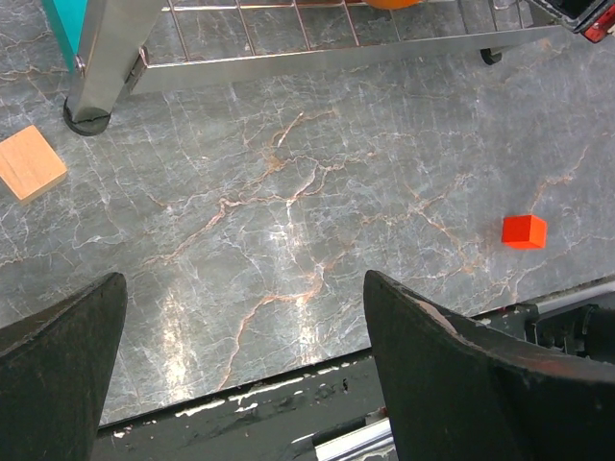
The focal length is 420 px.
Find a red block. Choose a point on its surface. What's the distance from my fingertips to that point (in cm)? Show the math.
Where the fingertips would meet: at (242, 283), depth ≈ 14.9 cm
Red block: at (523, 228), depth ≈ 37.3 cm
Ahead = object depth - fingertip depth = 37.3 - 14.9 = 22.4 cm
Right of the fingertips ≈ 25.1 cm
Down from the fingertips ≈ -2.2 cm
Straight-line distance = √(ahead² + right² + down²) = √(22.4² + 25.1² + (-2.2)²) = 33.7 cm
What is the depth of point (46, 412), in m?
0.09
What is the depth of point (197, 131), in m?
0.25
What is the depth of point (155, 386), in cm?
22.7
